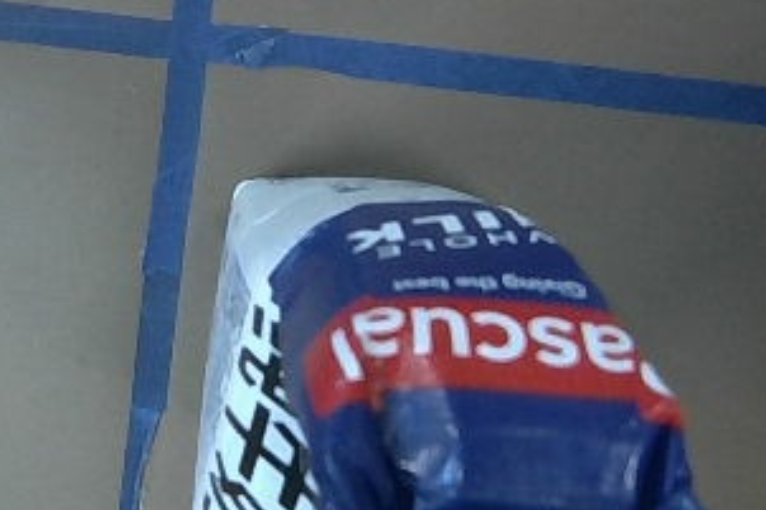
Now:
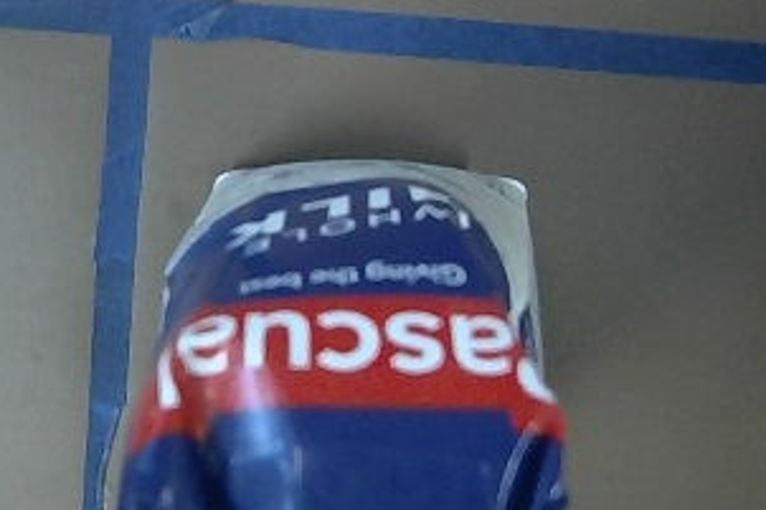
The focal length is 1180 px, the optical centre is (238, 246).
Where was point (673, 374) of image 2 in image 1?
[688, 398]
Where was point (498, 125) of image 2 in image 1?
[532, 157]
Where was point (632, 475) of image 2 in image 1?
hidden
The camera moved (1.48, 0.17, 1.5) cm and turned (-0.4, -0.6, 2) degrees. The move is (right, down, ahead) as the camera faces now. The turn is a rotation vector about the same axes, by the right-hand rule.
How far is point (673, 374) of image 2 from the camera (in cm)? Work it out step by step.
In image 1: (688, 398)
Lens distortion: small
Without the rotation = (688, 398) rotated by (0.4, 0.6, -2) degrees = (707, 374)
Disparity in x = 707 - 673 = 34 px
Pixels from centre = 707 - 238 = 469 px
Depth = (focal length * move right - pixels from centre * move ahead) / disparity = (1180 * 1.48 - 469 * 1.5) / 34 = (1746.4 - 703.5) / 34 = 1042.9 / 34 = 30.7 cm
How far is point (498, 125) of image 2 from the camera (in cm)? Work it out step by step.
In image 1: (532, 157)
Lens distortion: small
Without the rotation = (532, 157) rotated by (0.4, 0.6, -2) degrees = (542, 138)
Disparity in x = 542 - 498 = 44 px
Pixels from centre = 542 - 238 = 304 px
Depth = (focal length * move right - pixels from centre * move ahead) / disparity = (1180 * 1.48 - 304 * 1.5) / 44 = (1746.4 - 456) / 44 = 1290.4 / 44 = 29.3 cm
